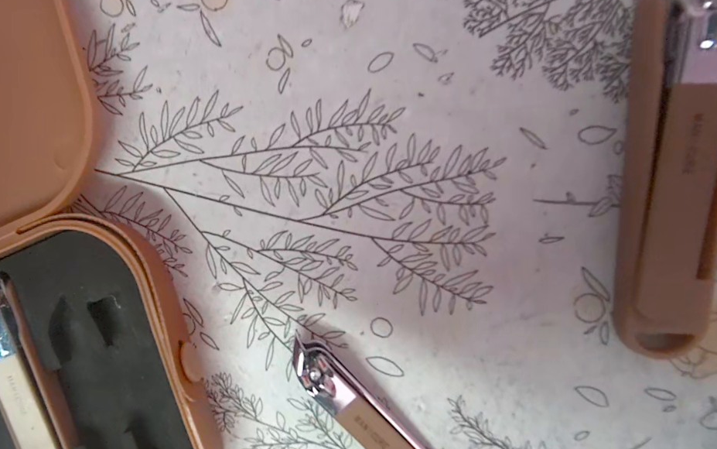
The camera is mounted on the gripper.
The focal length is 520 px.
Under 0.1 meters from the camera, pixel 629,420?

No.

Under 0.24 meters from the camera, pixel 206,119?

Yes.

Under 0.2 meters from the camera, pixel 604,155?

Yes.

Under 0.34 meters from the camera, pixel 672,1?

Yes.

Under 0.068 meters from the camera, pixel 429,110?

No.

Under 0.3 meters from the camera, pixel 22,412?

Yes.

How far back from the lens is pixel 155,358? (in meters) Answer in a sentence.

The depth of pixel 155,358 is 0.153 meters.

